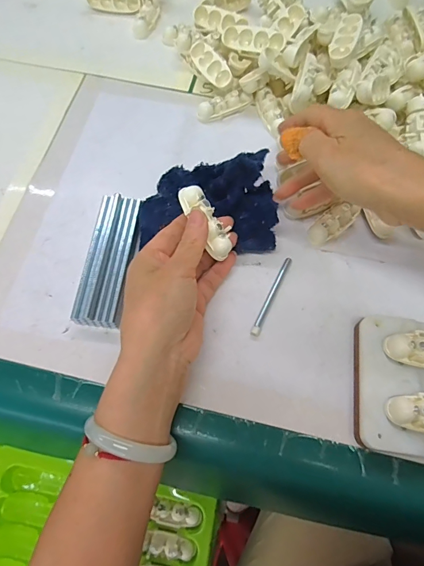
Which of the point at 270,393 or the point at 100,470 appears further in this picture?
the point at 270,393

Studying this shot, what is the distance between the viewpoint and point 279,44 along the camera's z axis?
39.8 centimetres

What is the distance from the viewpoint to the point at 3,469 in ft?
1.397

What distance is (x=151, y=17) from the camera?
0.465m

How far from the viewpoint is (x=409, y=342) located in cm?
28.7

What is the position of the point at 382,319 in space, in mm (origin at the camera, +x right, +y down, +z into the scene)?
(134, 29, 310)

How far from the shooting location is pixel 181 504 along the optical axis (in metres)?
0.422

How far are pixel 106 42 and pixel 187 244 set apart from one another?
12.65 inches

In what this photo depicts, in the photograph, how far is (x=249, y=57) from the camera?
16.13 inches

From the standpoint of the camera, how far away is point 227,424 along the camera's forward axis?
29.4 cm

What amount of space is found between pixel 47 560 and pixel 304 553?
10.75 inches

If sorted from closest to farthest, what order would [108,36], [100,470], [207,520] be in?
[100,470] < [207,520] < [108,36]

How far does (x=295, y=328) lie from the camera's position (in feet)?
1.055

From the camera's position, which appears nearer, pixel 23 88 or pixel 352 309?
pixel 352 309

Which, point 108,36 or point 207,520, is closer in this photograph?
point 207,520

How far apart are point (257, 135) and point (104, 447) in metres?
0.317

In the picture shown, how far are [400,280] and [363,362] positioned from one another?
0.094m

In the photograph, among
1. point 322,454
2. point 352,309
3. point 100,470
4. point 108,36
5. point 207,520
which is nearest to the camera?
point 100,470

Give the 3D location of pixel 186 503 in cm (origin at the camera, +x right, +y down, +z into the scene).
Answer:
(-2.7, 23.6, 42.1)

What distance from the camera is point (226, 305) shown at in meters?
0.332

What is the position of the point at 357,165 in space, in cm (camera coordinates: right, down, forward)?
(8.9, -7.2, 24.2)

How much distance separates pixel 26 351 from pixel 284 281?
0.219m

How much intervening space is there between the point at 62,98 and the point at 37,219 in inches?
5.92
